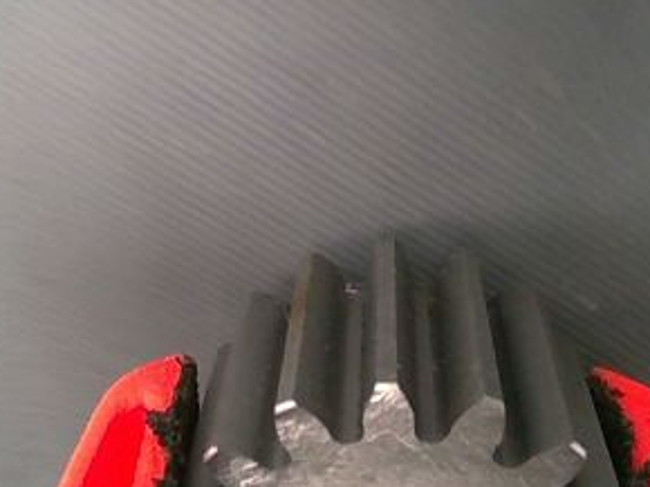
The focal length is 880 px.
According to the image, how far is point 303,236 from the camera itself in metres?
0.10

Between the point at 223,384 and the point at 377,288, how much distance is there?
0.02 meters

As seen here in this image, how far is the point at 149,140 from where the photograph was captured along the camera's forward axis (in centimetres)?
9.6

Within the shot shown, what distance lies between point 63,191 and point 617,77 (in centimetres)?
6.2

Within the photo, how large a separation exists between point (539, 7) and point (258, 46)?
0.095 ft

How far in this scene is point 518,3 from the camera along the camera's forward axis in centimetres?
8.7

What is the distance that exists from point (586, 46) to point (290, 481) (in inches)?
2.04

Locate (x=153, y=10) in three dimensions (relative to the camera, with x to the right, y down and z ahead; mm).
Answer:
(-18, -24, 89)

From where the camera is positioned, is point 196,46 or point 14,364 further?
point 14,364

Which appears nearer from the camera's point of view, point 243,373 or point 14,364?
point 243,373

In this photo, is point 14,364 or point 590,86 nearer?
point 590,86

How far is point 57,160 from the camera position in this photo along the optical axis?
0.10m

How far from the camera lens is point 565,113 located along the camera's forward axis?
9.2 centimetres

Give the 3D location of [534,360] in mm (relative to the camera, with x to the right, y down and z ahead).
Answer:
(20, 11, 87)

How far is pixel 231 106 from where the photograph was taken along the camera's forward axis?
9.4cm

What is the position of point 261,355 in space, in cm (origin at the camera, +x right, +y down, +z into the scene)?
(-0.7, 1.1, 9.0)

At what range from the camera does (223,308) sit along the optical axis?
107mm

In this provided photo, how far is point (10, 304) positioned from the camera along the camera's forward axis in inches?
4.27

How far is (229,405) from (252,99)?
0.03 m

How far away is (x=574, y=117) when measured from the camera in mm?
92
